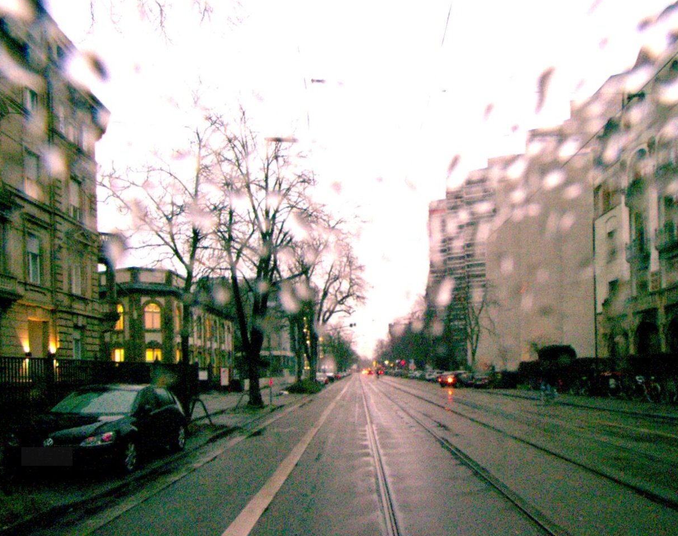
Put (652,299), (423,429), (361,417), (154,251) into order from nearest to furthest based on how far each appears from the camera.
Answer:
1. (423,429)
2. (154,251)
3. (361,417)
4. (652,299)

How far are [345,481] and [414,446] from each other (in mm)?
3576

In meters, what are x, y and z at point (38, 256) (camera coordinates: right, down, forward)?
(-13.78, -0.25, 25.89)

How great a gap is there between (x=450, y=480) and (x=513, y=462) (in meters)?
1.87

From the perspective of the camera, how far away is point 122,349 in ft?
136

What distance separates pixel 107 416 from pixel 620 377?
21.8 m

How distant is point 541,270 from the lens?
166 ft

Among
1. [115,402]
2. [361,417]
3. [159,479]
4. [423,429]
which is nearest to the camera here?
[159,479]

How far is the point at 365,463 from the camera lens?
8.63 metres

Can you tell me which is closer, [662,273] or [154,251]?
[154,251]

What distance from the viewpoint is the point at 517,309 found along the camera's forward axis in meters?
63.5

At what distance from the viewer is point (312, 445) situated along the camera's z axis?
1124cm

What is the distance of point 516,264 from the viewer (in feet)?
212

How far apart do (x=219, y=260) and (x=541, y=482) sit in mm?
14964

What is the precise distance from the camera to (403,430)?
42.5 ft

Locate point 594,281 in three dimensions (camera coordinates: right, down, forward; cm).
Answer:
(2146, 111, 4161)

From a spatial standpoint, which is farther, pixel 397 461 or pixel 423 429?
pixel 423 429

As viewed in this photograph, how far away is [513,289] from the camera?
6414 centimetres

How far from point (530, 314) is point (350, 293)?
18.3 m

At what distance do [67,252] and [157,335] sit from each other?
14.5 m

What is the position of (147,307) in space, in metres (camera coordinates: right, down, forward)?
(-14.53, 3.32, 41.13)

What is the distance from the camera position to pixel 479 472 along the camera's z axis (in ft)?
24.4

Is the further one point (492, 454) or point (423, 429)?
point (423, 429)
